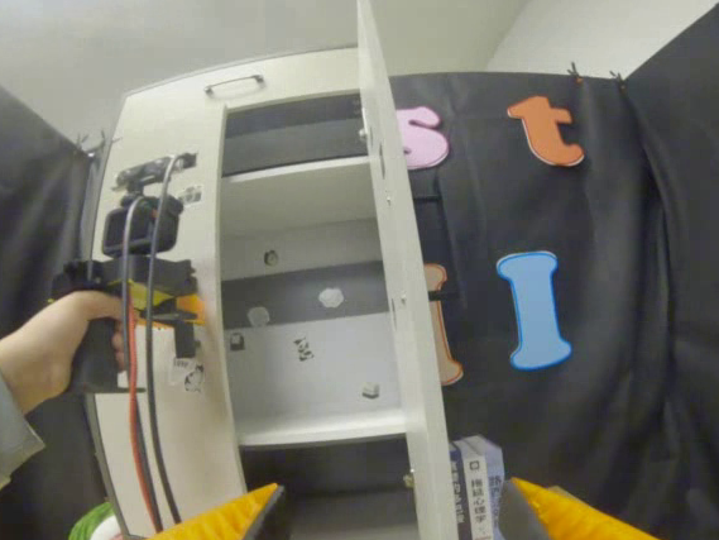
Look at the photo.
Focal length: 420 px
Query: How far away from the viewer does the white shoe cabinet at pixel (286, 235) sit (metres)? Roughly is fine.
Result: 0.93 metres
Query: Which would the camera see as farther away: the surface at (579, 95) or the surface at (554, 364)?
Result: the surface at (579, 95)
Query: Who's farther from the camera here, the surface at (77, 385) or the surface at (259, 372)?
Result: the surface at (259, 372)
